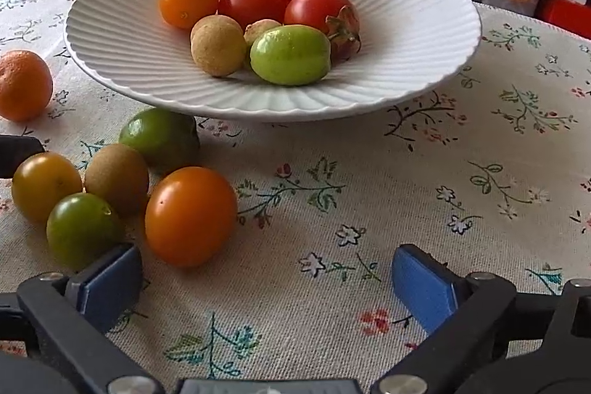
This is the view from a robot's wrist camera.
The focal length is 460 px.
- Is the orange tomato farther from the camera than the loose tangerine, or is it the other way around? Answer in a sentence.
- The more distant is the loose tangerine.
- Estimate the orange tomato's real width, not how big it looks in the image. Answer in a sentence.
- I'd estimate 2.9 cm.
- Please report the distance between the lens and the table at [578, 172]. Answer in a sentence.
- The depth is 18.5 cm.
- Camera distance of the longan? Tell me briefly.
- 15.5 cm.
